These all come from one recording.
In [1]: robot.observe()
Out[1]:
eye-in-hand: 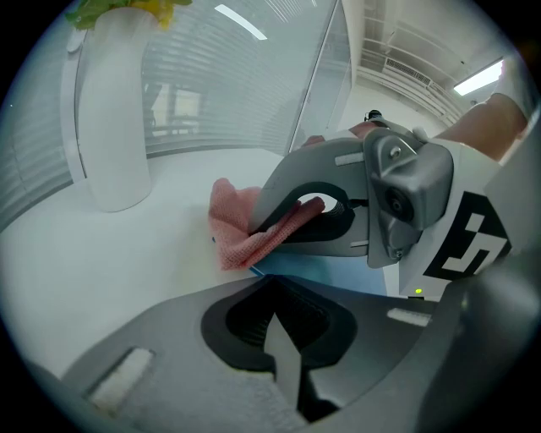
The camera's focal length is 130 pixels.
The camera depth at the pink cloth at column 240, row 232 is 13 cm.
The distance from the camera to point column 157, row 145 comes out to 28 cm.
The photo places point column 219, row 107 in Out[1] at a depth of 37 cm.
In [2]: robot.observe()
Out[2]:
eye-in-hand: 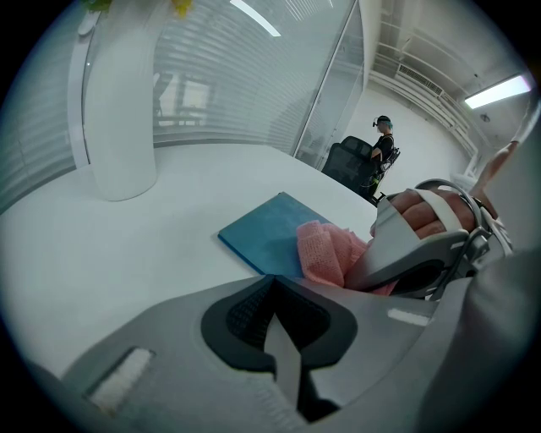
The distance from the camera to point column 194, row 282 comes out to 10 cm.
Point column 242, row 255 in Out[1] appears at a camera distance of 11 cm.
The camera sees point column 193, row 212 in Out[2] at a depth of 15 cm.
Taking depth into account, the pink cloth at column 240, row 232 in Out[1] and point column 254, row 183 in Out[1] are 18 cm apart.
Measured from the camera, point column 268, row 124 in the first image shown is 63 cm away.
